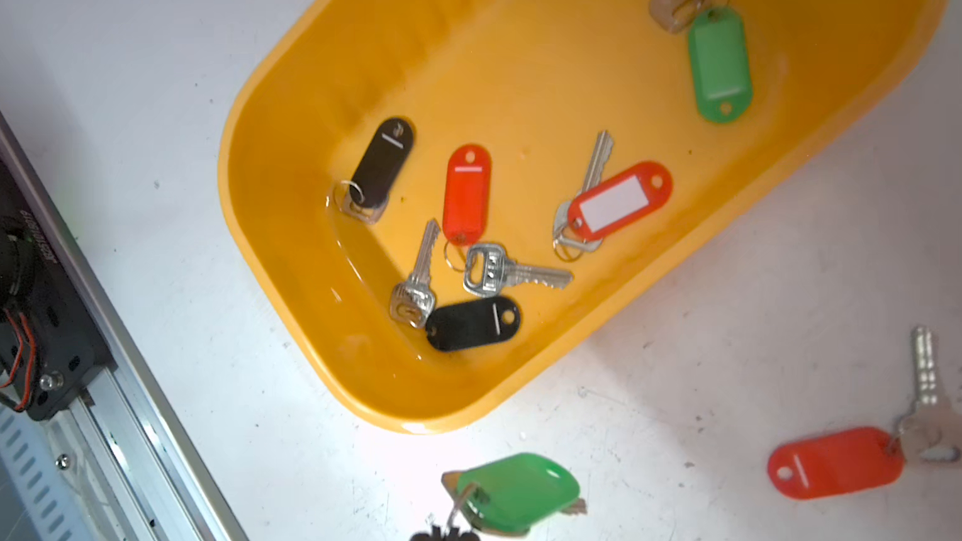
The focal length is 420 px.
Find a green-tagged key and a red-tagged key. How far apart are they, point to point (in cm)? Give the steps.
Green-tagged key: pixel (716, 31), depth ≈ 19.1 cm
Red-tagged key: pixel (628, 196), depth ≈ 19.8 cm
Gap in the image plane ≈ 7.7 cm
Depth gap = 19.8 − 19.1 = 0.7 cm
Straight-line distance = √(gap in the image plane² + depth gap²) = √(7.7² + 0.7²) = 7.7 cm
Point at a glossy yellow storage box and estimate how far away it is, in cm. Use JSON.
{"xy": [506, 44], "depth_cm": 22.0}
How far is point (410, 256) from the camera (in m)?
0.229
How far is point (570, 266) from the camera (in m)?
0.208
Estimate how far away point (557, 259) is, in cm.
20.9
